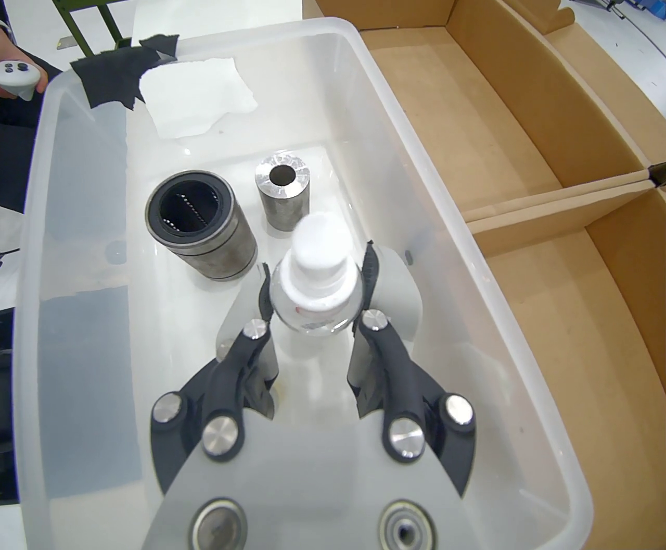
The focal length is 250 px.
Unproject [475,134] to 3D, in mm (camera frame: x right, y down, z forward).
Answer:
(163, -139, 255)

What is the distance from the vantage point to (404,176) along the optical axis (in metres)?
0.136

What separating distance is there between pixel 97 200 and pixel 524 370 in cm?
24.9

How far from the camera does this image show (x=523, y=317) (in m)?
0.192

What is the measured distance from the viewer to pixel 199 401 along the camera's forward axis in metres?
0.072

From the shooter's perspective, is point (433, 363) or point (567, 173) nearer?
point (433, 363)

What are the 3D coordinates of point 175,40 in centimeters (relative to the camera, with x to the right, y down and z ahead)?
(-9.0, -13.7, 14.2)

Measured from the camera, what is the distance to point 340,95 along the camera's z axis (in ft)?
0.617

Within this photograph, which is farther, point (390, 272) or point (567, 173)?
point (567, 173)

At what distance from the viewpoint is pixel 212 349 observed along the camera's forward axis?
0.591ft

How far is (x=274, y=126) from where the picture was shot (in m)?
0.216

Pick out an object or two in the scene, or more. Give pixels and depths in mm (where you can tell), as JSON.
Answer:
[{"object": "bin", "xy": [406, 141], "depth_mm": 128}, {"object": "bottle", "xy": [317, 246]}, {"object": "sleeve", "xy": [284, 196], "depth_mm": 166}, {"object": "bearing", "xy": [199, 224]}]

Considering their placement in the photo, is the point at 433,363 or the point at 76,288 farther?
the point at 433,363

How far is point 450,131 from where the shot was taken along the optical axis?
0.254m

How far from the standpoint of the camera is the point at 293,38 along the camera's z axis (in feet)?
0.515

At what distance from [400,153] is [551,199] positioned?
0.113 meters

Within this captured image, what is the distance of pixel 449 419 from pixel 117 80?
24.4 centimetres

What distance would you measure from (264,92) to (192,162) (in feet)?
0.306
